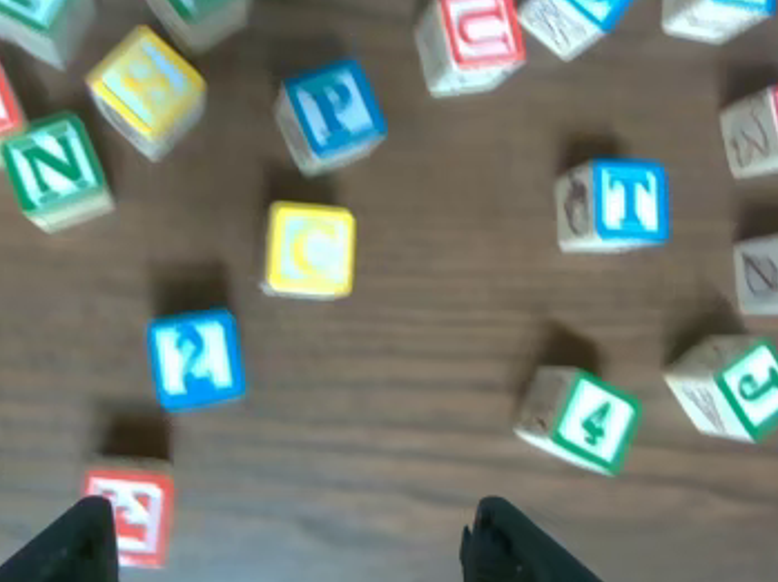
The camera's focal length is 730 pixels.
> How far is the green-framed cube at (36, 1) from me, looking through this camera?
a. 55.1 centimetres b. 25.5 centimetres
b.
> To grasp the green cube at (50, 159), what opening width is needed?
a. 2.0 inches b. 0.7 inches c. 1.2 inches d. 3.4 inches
c.
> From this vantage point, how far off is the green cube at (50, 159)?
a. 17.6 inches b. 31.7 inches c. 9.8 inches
c.
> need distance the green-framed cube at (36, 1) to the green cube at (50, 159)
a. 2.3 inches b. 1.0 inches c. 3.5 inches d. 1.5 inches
a.
